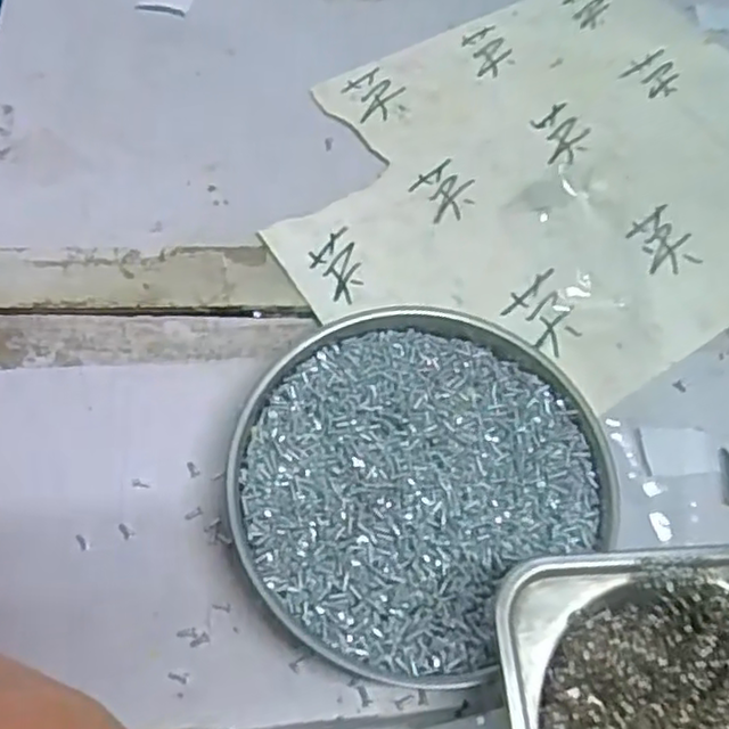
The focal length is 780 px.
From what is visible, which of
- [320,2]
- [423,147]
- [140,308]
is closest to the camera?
[140,308]

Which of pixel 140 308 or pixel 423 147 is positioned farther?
pixel 423 147

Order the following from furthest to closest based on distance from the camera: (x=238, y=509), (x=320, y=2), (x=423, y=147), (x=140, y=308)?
(x=320, y=2), (x=423, y=147), (x=140, y=308), (x=238, y=509)

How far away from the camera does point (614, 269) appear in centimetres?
34.7

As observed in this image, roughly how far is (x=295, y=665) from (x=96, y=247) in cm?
19.0

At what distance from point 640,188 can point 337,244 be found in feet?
0.495

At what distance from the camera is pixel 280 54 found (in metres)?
0.400

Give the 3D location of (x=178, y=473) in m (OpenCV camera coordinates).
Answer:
(-0.071, 0.041, 0.295)

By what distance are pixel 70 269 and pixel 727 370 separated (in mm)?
284

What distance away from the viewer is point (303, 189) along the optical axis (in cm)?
35.9

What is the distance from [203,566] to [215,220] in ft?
0.501

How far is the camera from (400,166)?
364 mm

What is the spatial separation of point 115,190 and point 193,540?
0.533ft

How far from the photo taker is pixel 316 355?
30.4 centimetres

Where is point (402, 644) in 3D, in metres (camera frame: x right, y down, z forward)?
(0.013, 0.094, 0.263)

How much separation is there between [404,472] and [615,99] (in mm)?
239

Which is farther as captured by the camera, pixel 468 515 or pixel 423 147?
pixel 423 147

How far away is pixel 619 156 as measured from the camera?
0.383 m

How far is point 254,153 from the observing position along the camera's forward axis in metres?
0.367

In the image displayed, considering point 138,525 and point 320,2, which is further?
point 320,2

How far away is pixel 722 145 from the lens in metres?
0.390

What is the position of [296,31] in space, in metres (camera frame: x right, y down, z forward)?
(-0.036, -0.176, 0.412)

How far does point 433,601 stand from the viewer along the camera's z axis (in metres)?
0.272
